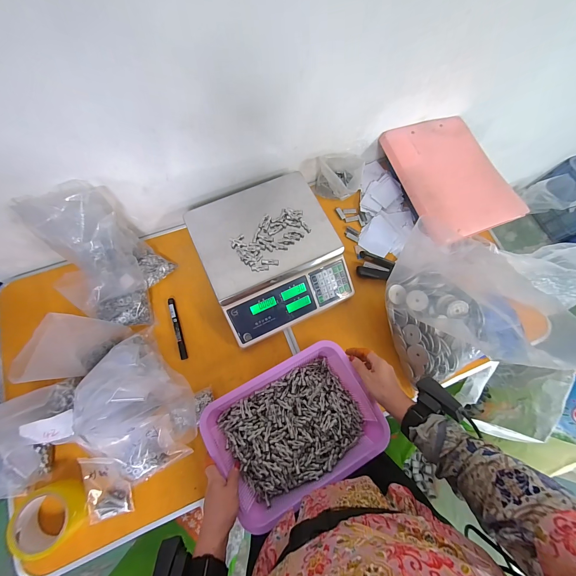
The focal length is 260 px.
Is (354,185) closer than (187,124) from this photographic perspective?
No

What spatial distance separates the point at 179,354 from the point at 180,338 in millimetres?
34

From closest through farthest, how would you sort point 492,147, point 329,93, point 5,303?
point 329,93
point 5,303
point 492,147

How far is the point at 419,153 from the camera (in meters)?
0.64

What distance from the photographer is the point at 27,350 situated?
0.42 meters

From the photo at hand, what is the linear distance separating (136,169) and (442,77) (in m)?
0.68

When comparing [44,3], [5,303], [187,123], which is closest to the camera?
[44,3]

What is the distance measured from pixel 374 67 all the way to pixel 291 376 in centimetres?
62.8

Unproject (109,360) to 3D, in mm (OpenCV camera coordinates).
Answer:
(-343, 139, 507)

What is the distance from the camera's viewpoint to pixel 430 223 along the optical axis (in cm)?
61.0

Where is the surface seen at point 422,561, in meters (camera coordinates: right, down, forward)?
(0.093, 0.190, 0.182)

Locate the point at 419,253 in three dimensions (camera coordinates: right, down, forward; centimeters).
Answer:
(31.6, -8.2, 63.0)

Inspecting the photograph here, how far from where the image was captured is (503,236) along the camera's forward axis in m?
1.58

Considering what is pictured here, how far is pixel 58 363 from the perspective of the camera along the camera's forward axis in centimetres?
47.0

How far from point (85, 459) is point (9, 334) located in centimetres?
32.7

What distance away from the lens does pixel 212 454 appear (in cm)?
45.9

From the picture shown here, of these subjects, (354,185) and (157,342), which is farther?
(354,185)

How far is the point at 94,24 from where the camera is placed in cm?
30.4

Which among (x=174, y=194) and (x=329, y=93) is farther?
(x=174, y=194)

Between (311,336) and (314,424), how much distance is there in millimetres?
190

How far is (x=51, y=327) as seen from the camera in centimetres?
43.7

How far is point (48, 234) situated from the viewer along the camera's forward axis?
480 millimetres

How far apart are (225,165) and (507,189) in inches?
26.59
